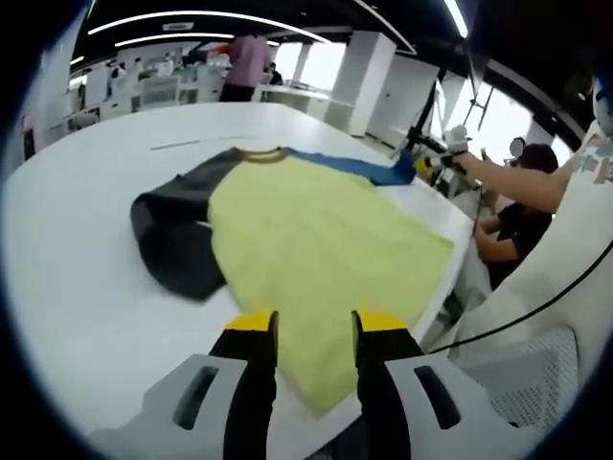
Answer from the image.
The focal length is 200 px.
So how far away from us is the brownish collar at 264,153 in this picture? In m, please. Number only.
0.415
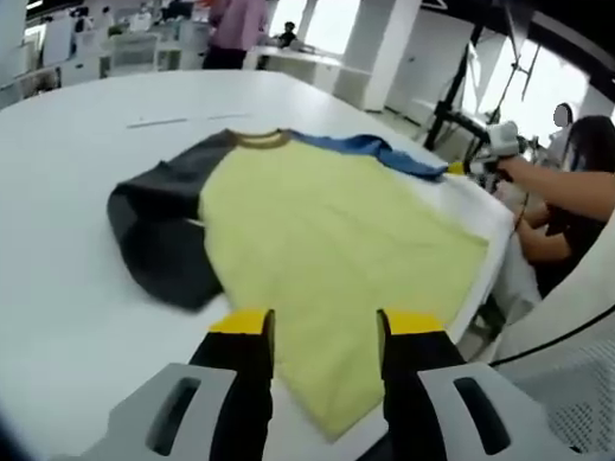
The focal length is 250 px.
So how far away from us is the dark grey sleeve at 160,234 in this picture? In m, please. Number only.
0.222
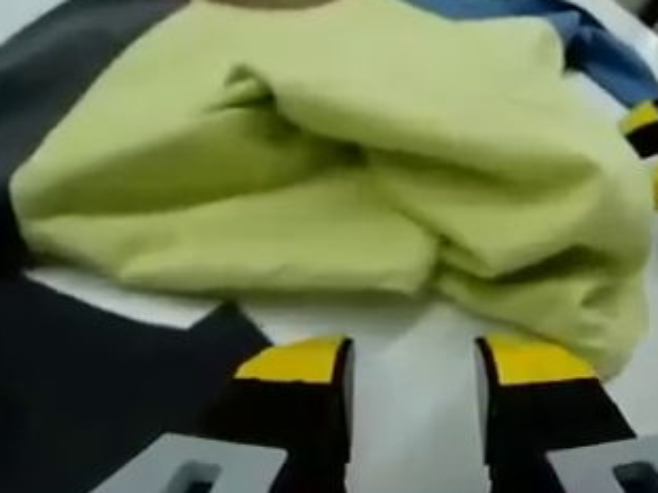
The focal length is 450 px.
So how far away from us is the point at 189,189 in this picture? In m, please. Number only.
0.137
